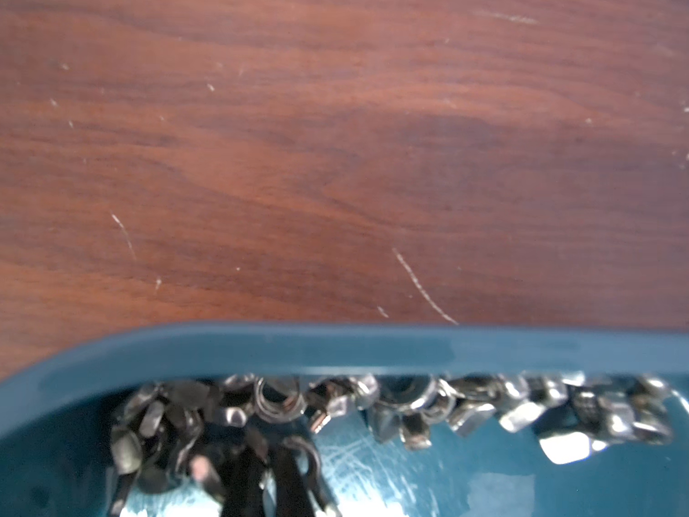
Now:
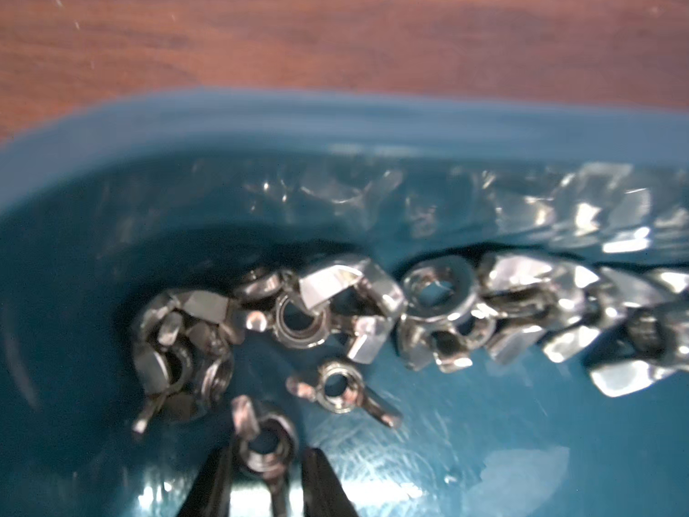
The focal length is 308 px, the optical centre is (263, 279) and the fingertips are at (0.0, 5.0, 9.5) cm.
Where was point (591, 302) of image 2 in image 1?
[537, 383]
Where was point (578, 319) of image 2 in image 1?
[525, 401]
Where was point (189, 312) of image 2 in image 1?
[172, 398]
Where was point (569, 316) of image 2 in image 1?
[517, 401]
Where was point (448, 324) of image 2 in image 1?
[411, 410]
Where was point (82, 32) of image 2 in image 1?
[75, 130]
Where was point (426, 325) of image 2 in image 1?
[392, 410]
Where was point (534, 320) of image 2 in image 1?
[488, 401]
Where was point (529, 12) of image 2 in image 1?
[482, 120]
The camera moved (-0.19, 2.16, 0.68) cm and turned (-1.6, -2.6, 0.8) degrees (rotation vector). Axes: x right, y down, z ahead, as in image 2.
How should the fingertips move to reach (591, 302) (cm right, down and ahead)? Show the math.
Same point in image 1: (537, 383)
Lens distortion: small, but non-square pixels can throw off triangulation
Depth by eye ~ 9.0 cm
Right of the camera = (x - centre x) * depth / focal length = (591 - 263) * 9.0 / 308 = 9.6 cm
Down from the camera = (y - centre y) * depth / focal length = (302 - 279) * 9.0 / 308 = 0.7 cm
From the fingertips = (right, down, depth) - fingertips = (9.6, 0.7, 9.0) - (0.0, 5.0, 9.5) = (9.6, -4.3, -0.5) cm
Between the fingers? no
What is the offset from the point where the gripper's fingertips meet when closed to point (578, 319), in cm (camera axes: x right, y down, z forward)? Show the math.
Same point in image 1: (525, 401)
Lens distortion: small
Without the rotation = (525, 401) rotated by (1.6, 2.6, -0.8) degrees = (549, 392)
Shift in y = 392 - 319 = 73 px
Pixels from centre = 392 - 279 = 113 px
Depth = (focal length * move down - pixels from centre * move ahead) / shift = (308 * 2.16 - 113 * 0.68) / 73 = (665.28 - 76.84) / 73 = 588.44 / 73 = 8.1 cm
Right of the camera ~ 8.4 cm
Down from the camera ~ 0.9 cm
From the fingertips = (right, down, depth) - fingertips = (8.4, 0.9, 8.1) - (0.0, 5.0, 9.5) = (8.4, -4.1, -1.4) cm
Between the fingers? no
